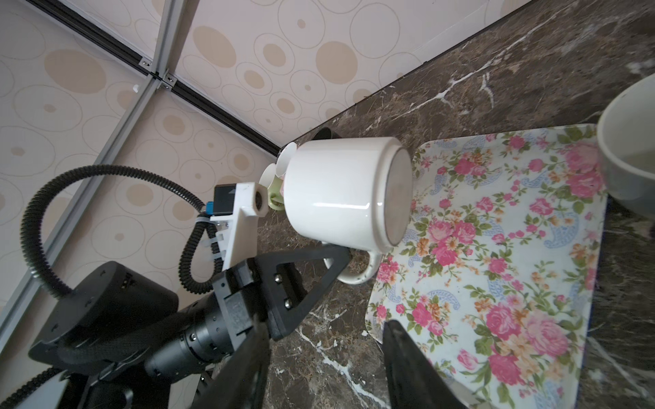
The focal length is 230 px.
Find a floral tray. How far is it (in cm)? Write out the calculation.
Pixel: (485, 280)
Endpoints: (466, 387), (506, 132)
Size in the image = √((506 - 466)² + (387 - 132)²) = 258 px
Real size ≈ 28.6 cm
Distance = focal length × real size / size in the image = 230 × 28.6 / 258 = 25.5 cm
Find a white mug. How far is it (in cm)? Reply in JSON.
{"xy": [349, 178], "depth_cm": 15.5}
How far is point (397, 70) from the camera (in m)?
0.537
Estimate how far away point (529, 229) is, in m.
0.252
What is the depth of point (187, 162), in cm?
72.0
